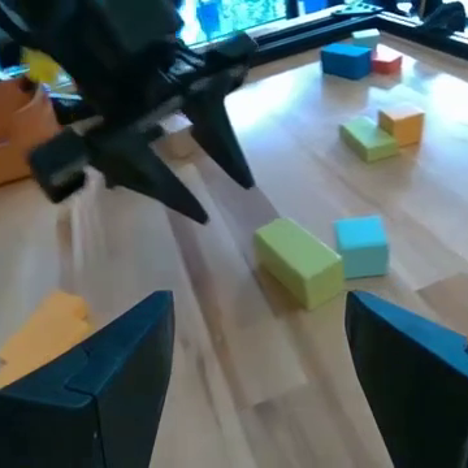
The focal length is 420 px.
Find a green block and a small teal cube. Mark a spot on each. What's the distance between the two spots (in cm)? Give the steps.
Green block: pixel (302, 261), depth ≈ 26.2 cm
Small teal cube: pixel (360, 232), depth ≈ 27.4 cm
Offset in the image plane ≈ 4.4 cm
Depth offset = 27.4 - 26.2 = 1.2 cm
Straight-line distance = sqrt(offset in the image plane^2 + depth offset^2) = sqrt(4.4^2 + 1.2^2) = 4.6 cm
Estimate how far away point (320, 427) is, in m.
0.213
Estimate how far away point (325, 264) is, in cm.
25.6
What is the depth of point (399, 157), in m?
0.381
